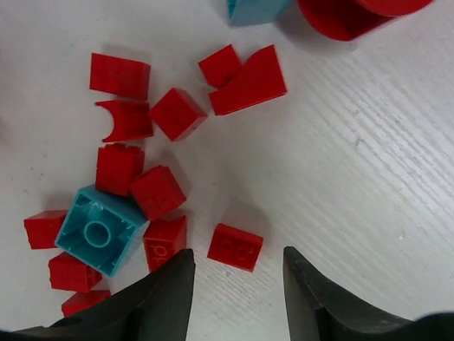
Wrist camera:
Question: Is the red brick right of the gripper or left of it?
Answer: That's left.

